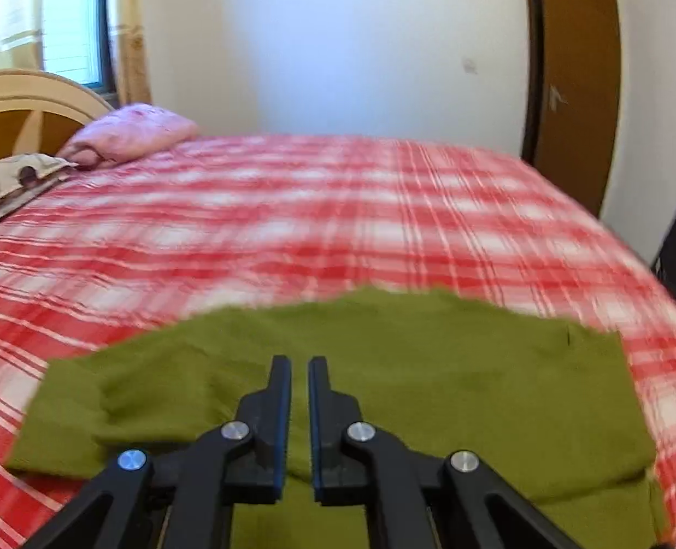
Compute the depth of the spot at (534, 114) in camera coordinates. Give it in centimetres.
Somewhere near 179.8 centimetres.
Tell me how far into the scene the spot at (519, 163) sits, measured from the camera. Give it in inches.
It's 40.1 inches away.
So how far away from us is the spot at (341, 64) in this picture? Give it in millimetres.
1837 millimetres, roughly.
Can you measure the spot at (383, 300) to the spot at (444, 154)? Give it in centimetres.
Somewhere around 84.2 centimetres.
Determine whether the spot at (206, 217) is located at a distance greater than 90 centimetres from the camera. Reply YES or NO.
NO
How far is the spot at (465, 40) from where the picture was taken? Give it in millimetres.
That's 1668 millimetres.
